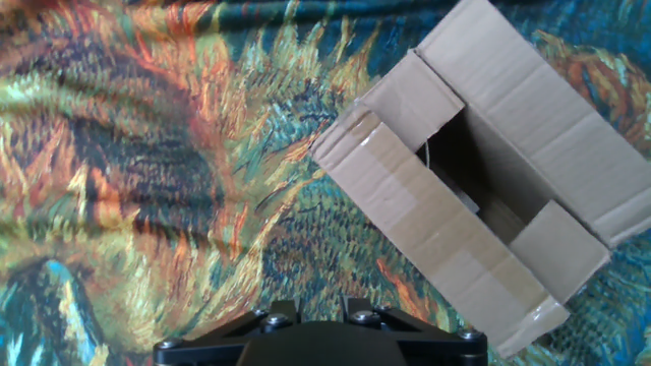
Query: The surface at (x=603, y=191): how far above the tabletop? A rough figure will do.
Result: Its height is 15 cm.
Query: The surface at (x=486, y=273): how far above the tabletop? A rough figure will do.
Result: It's 15 cm up.
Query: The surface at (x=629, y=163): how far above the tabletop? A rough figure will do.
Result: Its height is 17 cm.
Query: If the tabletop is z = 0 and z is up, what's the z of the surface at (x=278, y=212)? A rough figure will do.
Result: It's 0 cm up.
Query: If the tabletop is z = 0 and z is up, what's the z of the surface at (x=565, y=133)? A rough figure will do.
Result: Its height is 16 cm.
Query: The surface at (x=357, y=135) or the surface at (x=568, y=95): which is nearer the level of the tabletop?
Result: The surface at (x=357, y=135) is lower.
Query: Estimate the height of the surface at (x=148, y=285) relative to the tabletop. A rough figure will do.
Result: Its height is 0 cm.
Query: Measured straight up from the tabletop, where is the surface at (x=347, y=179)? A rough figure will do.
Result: Its height is 14 cm.
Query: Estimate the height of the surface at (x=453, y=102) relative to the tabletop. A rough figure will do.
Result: It's 14 cm up.
